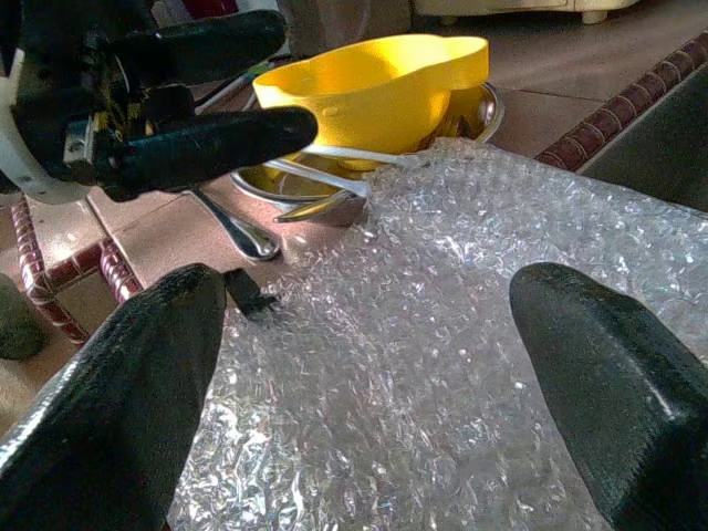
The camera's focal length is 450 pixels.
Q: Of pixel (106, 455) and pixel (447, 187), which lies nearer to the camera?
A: That's pixel (106, 455).
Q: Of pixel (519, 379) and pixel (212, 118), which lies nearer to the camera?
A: That's pixel (519, 379).
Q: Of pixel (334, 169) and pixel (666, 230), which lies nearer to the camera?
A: That's pixel (666, 230).
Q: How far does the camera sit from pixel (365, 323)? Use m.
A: About 0.147 m from the camera.
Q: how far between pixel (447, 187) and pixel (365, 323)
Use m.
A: My estimate is 0.066 m.
